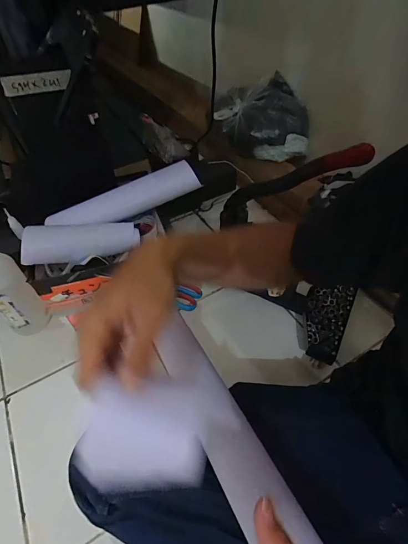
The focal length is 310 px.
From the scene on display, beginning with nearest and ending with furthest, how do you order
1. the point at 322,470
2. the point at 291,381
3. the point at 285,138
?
the point at 322,470 < the point at 291,381 < the point at 285,138

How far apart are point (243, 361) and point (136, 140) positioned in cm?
63.0

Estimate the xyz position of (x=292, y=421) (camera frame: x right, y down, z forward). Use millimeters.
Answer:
(120, 203, 425)

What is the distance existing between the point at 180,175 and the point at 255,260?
307 mm

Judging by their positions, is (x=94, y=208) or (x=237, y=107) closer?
(x=94, y=208)

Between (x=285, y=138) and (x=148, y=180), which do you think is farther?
(x=285, y=138)

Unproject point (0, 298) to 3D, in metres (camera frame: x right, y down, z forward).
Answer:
(-0.393, 0.052, 0.608)

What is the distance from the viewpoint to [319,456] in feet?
1.255

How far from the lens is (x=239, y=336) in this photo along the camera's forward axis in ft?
2.211

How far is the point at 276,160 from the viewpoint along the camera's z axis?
947mm

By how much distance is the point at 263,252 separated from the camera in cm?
40.3

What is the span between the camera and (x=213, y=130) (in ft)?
3.152

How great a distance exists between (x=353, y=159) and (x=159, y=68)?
1.584 m

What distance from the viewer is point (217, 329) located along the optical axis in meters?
0.674

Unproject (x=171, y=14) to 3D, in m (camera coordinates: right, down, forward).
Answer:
(-0.144, -1.128, 1.379)

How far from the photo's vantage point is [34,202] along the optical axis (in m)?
0.707

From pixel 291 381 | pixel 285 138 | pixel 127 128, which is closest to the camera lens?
pixel 291 381

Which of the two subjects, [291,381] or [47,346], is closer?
[291,381]

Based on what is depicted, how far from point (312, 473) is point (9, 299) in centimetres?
59.1

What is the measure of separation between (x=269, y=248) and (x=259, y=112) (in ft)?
2.285

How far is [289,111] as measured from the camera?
0.943 metres

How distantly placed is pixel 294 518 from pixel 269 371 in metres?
0.323

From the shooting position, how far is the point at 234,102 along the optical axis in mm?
943
